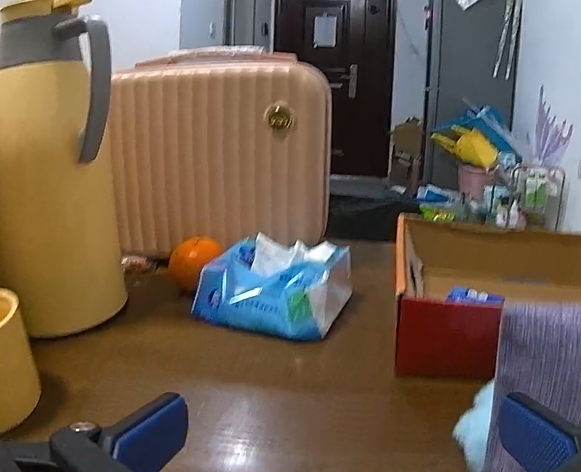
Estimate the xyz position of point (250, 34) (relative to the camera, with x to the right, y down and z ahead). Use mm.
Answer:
(-379, -1768, 4039)

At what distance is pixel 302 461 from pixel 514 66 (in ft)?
10.06

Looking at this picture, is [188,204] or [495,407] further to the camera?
[188,204]

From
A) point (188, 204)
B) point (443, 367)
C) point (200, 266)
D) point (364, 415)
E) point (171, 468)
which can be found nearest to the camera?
point (171, 468)

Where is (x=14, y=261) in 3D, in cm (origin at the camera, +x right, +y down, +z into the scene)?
(-25.2, 1.8, 39.5)

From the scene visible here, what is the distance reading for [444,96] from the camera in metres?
2.89

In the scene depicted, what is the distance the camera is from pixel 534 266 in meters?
0.53

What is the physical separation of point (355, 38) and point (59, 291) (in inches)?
183.06

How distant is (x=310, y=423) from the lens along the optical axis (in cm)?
31.3

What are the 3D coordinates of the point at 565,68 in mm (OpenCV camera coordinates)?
(1242, -809, 1914)

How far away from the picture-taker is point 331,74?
15.365ft

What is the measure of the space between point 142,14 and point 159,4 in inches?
4.44

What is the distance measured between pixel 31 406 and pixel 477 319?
33.7cm

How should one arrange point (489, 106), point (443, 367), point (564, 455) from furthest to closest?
point (489, 106)
point (443, 367)
point (564, 455)

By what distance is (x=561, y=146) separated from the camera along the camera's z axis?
77.36 inches

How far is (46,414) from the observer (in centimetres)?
31.3

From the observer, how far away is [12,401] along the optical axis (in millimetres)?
293

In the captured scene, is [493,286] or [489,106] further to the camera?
[489,106]

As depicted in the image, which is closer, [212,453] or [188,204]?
[212,453]

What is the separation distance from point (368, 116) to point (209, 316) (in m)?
4.56

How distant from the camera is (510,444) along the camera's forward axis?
115mm

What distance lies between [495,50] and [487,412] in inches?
118.49

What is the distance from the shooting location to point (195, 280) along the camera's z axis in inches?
19.61
